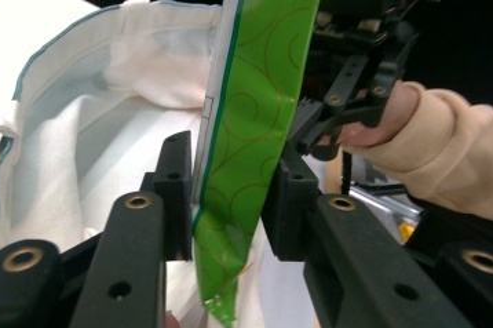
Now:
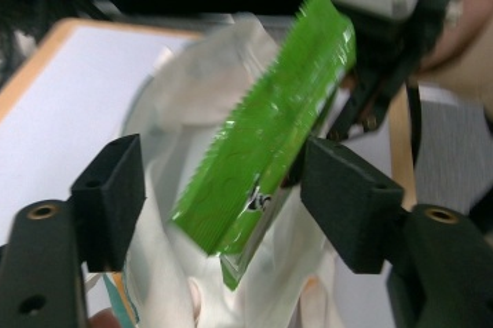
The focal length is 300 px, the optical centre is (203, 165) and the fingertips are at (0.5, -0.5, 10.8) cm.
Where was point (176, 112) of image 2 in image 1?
[130, 74]
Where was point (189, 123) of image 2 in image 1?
[139, 93]
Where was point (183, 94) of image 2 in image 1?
[144, 58]
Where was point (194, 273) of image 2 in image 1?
[92, 226]
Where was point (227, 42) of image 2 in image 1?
[201, 27]
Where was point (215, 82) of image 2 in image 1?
[179, 63]
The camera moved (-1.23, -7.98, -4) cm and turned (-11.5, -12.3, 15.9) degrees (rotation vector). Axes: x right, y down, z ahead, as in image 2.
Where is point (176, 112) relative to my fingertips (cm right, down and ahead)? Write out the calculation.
Match in image 1: (130, 74)
Lens distortion: small
With the camera's turn undone = (130, 74) rotated by (11.5, 12.3, -15.9) degrees = (161, 25)
Disparity in y = 25 − 112 = -87 px
Pixels from centre = 25 − 165 = -140 px
Depth = (focal length × move down − pixels from centre × move ahead) / disparity = (300 × (-7.98) − (-140) × (-4)) / (-87) = (-2394 − 560) / (-87) = -2954 / (-87) = 34.0 cm
Right of the camera = (x − centre x) × depth / focal length = (176 − 203) × 34.0 / 300 = -3.1 cm
Down from the camera = (y − centre y) × depth / focal length = (112 − 165) × 34.0 / 300 = -6.0 cm
Offset = (right, down, depth) − fingertips = (-3.1, -6.0, 34.0) − (0.5, -0.5, 10.8) = (-3.6, -5.5, 23.2) cm
Is that point where the fingertips would close? no
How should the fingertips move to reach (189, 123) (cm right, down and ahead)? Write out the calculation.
Match in image 1: (139, 93)
Lens distortion: small
With the camera's turn undone = (139, 93) rotated by (11.5, 12.3, -15.9) degrees = (175, 42)
Disparity in y = 42 − 123 = -81 px
Pixels from centre = 42 − 165 = -123 px
Depth = (focal length × move down − pixels from centre × move ahead) / disparity = (300 × (-7.98) − (-123) × (-4)) / (-81) = (-2394 − 492) / (-81) = -2886 / (-81) = 35.6 cm
Right of the camera = (x − centre x) × depth / focal length = (189 − 203) × 35.6 / 300 = -1.7 cm
Down from the camera = (y − centre y) × depth / focal length = (123 − 165) × 35.6 / 300 = -5.0 cm
Offset = (right, down, depth) − fingertips = (-1.7, -5.0, 35.6) − (0.5, -0.5, 10.8) = (-2.2, -4.5, 24.8) cm
Is that point where the fingertips would close? no
